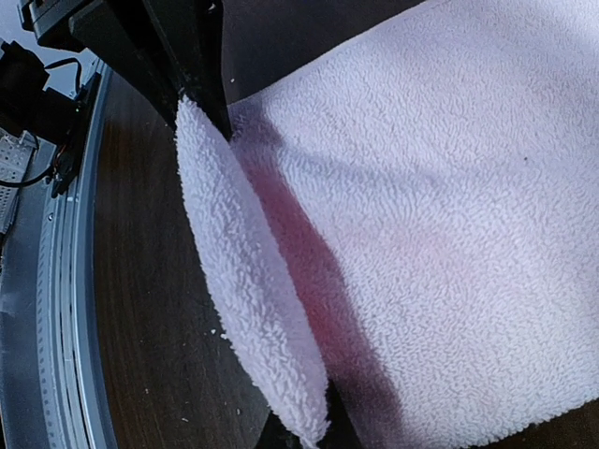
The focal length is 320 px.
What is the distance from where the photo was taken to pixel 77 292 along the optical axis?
0.21 meters

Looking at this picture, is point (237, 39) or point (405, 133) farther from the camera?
point (237, 39)

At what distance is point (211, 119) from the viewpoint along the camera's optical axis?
0.384 ft

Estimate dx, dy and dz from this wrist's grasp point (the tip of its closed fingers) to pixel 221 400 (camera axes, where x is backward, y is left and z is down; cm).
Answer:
(-2.6, 3.7, 2.2)

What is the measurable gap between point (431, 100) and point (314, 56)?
0.08m

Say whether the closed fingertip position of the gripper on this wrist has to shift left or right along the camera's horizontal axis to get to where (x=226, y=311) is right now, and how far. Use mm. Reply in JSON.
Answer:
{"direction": "left", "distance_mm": 21}

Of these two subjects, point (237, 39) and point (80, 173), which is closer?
point (237, 39)

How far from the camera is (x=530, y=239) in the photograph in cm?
6.6

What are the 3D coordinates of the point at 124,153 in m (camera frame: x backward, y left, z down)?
(-0.226, 0.146, -0.056)

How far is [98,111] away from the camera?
30.8cm

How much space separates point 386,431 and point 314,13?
203 mm

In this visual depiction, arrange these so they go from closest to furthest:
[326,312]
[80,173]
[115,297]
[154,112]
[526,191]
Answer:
[526,191] → [326,312] → [115,297] → [154,112] → [80,173]

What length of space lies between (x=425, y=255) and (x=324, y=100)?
6.9 cm

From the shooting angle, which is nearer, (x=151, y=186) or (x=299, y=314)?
(x=299, y=314)

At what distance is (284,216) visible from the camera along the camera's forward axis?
0.366 feet

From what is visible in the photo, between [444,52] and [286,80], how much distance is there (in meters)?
0.07

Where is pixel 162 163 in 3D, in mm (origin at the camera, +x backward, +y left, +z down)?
(-188, 91, -38)

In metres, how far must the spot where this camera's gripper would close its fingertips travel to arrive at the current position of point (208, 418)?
0.06

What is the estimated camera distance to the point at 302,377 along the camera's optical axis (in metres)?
0.07

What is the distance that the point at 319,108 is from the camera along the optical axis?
116 millimetres

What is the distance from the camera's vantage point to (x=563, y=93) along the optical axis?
69 mm

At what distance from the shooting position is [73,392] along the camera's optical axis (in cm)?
18.5

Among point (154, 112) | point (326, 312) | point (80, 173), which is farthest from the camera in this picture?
point (80, 173)

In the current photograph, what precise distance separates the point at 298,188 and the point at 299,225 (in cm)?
1.4

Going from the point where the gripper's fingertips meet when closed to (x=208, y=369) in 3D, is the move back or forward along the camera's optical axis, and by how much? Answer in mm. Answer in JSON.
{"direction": "forward", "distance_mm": 34}

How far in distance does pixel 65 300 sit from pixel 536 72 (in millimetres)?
347

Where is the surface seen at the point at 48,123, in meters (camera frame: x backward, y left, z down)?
(-0.285, 0.310, -0.120)
